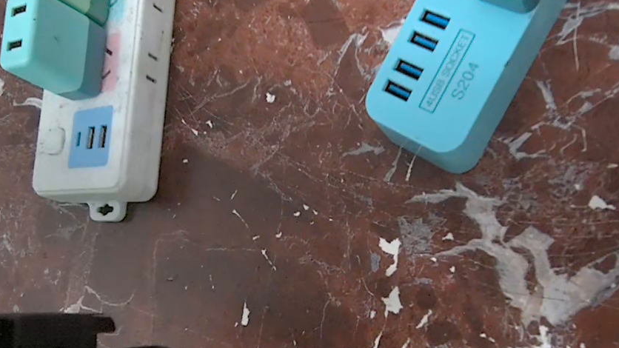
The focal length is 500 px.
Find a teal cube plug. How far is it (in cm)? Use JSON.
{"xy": [52, 42], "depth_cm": 26.8}
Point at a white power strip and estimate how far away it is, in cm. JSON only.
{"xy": [112, 178], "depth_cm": 28.6}
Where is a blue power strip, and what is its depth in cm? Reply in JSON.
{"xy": [442, 92], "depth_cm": 20.7}
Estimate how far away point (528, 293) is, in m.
0.212
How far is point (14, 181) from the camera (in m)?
0.375
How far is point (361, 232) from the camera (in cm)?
24.9
